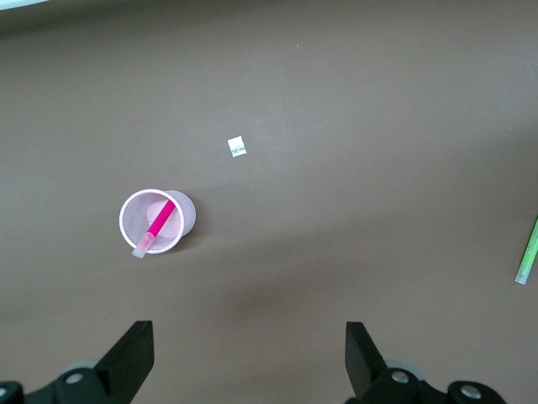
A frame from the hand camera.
My fingers need to get to the small white scrap located at column 237, row 147. Left or right, up or down, forward or back, by how much each? Reply in plain English.
The TCP reaches the small white scrap located at column 237, row 147 after a tool-frame translation of 4.6 centimetres to the left, 12.4 centimetres up and 38.0 centimetres forward.
